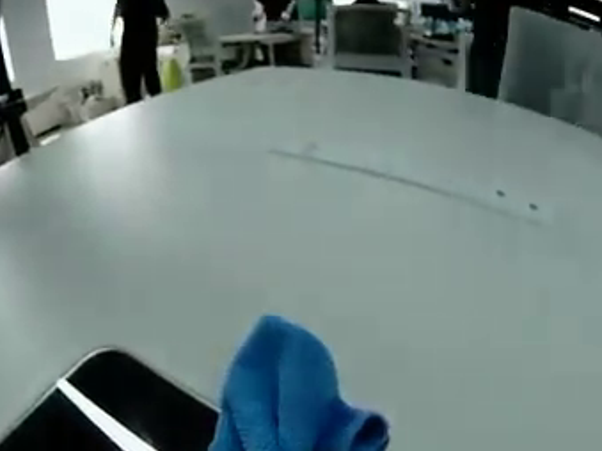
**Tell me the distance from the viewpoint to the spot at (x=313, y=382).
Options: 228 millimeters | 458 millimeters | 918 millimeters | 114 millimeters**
114 millimeters

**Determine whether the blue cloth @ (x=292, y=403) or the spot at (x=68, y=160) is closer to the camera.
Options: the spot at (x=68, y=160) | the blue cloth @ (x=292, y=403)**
the blue cloth @ (x=292, y=403)

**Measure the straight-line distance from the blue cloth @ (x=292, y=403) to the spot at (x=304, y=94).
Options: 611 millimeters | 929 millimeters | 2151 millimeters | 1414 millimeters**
611 millimeters

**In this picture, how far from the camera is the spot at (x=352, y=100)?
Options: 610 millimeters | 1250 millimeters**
610 millimeters

